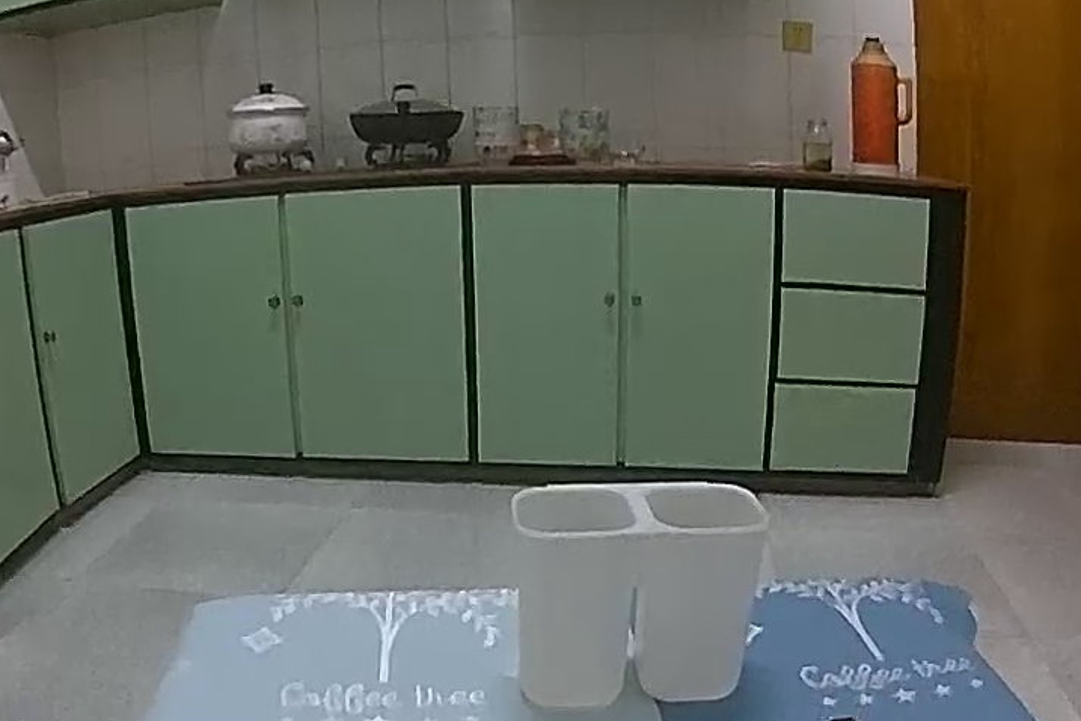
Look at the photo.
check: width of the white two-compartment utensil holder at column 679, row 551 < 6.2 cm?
No

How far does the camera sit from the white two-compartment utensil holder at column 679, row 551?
Approx. 0.520 m

